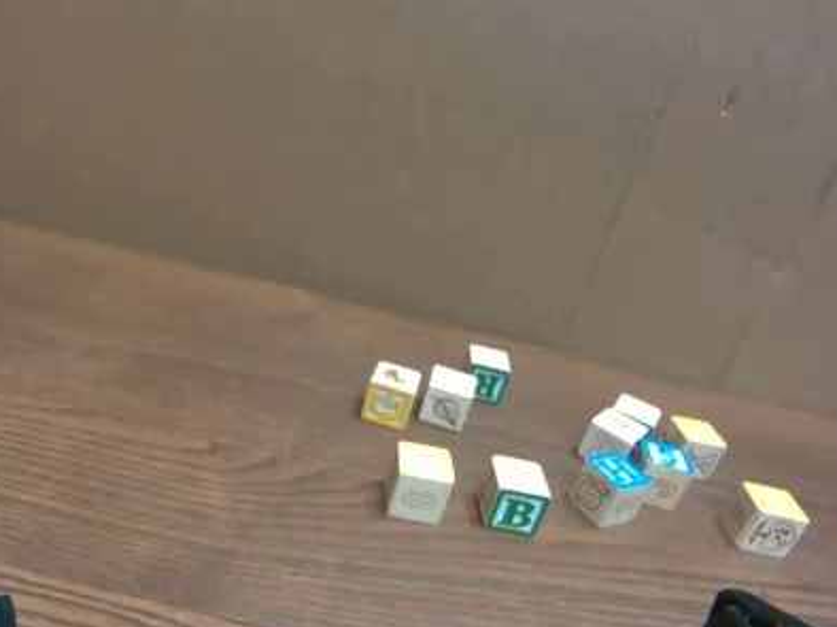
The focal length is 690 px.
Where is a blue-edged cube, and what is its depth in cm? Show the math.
Position in the image: (608, 489)
Edges: (592, 520), (628, 457)
Size in pixels = sqrt((628 - 592)^2 + (520 - 457)^2) = 73 px
True size: about 4.5 cm
Distance from the camera = focal length * true size / size in pixels = 690 * 4.5 / 73 = 42.5 cm
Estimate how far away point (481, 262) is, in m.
0.616
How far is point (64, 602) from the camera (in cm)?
29.2
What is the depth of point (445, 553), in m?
0.369
